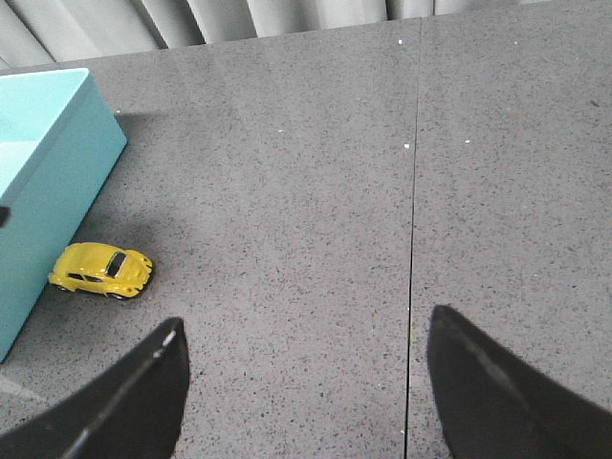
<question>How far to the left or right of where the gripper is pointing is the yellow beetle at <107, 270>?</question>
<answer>18.2 cm to the left</answer>
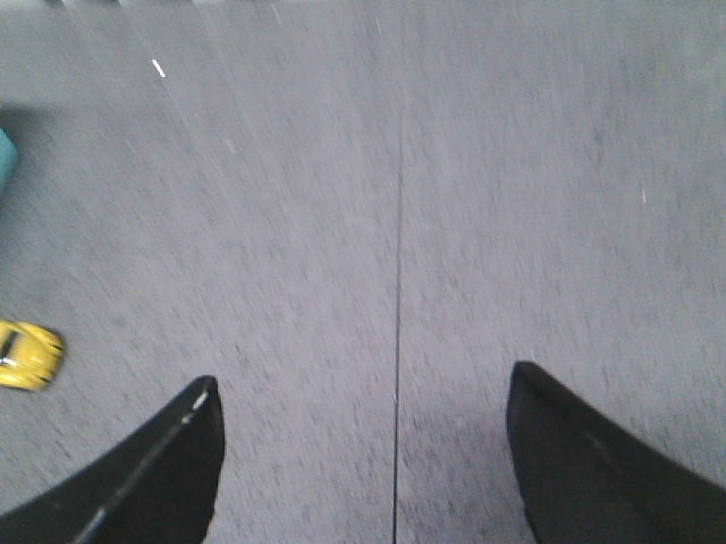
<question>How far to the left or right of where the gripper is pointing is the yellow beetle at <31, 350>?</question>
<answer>23.5 cm to the left</answer>
